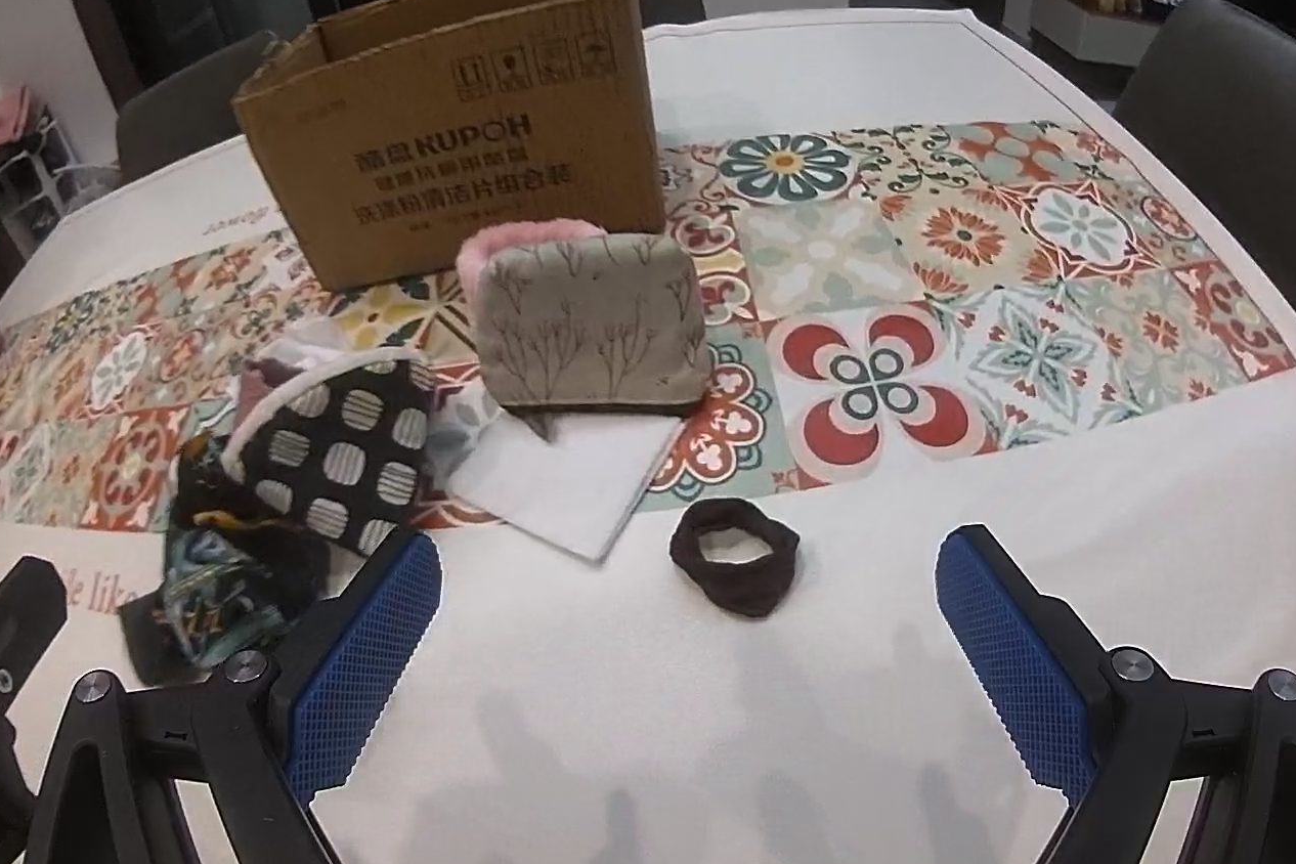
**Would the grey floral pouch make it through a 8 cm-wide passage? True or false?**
false

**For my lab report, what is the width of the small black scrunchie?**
4.8 cm

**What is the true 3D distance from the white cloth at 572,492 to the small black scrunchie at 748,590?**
8.6 cm

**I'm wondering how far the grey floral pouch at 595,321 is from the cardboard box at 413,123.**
15.2 cm

